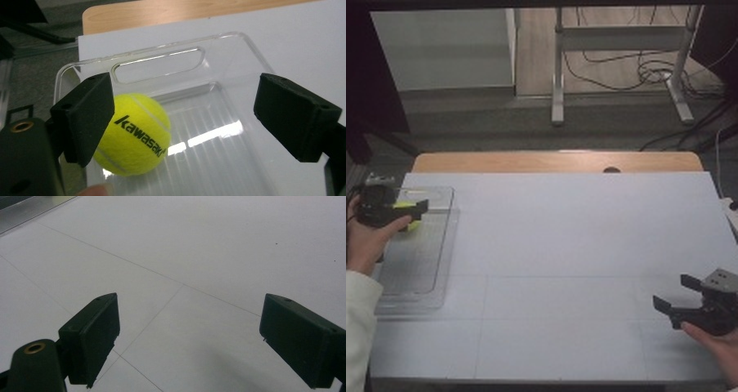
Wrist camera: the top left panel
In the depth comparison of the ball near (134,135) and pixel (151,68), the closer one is the ball near (134,135).
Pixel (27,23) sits 1.056 metres from the camera.
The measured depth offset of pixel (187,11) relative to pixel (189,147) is 0.145 metres.
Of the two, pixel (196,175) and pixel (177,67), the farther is pixel (177,67).
